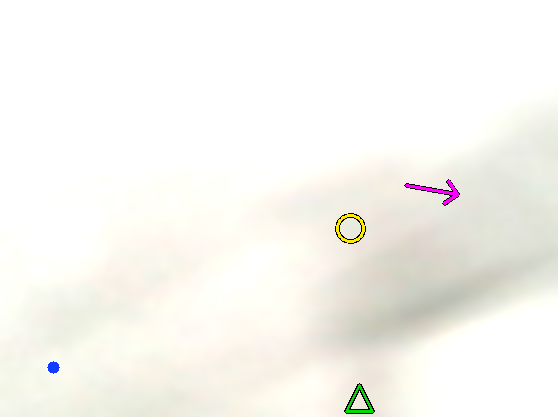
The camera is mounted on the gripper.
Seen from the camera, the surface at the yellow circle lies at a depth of 203 mm.
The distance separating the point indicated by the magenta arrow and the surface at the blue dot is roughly 125 mm.
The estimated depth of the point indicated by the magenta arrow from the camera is 200 mm.
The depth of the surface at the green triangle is 225 mm.
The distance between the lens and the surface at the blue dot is 217 mm.
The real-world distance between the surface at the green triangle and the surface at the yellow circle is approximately 57 mm.
